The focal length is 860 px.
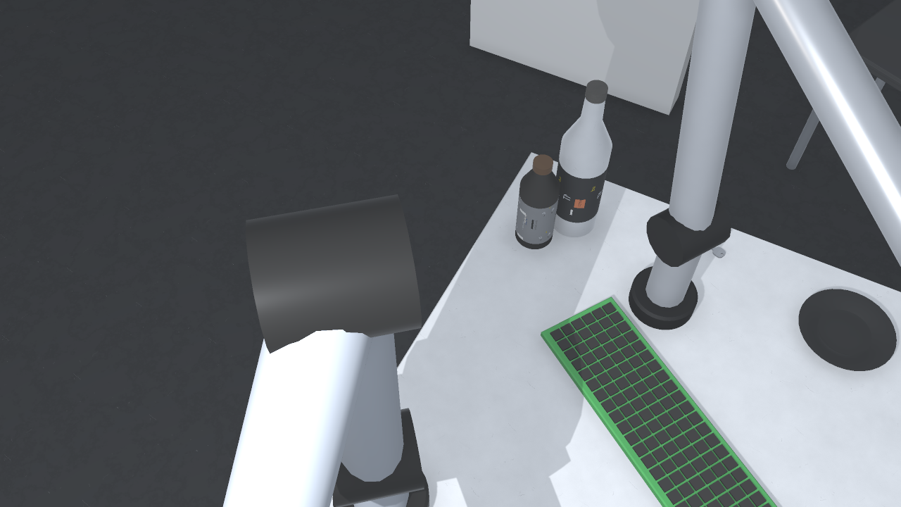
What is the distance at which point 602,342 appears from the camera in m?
1.286

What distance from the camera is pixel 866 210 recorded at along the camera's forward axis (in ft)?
7.933

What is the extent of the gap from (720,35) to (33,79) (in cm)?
244.2

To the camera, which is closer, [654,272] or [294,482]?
[294,482]

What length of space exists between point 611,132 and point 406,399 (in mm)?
1562

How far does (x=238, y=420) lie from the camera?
2.058m

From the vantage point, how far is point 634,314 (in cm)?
132.7

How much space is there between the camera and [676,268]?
3.990 feet

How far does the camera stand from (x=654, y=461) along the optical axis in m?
1.179

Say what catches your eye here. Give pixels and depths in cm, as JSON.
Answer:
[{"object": "keyboard", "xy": [650, 412], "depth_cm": 122.0}, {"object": "plate", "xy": [847, 329], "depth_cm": 131.2}]

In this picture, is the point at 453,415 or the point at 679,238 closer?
the point at 679,238

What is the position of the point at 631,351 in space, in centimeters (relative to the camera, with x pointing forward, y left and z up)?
(127.7, -26.8, -14.5)

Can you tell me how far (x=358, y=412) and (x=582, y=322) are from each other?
613 mm

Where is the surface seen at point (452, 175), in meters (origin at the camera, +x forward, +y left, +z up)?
(2.496, -0.005, 0.226)

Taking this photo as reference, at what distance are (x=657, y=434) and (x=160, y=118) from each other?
1969 millimetres

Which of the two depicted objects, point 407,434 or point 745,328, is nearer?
point 407,434

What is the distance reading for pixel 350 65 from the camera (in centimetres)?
276.5

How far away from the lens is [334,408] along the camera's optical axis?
0.586 metres
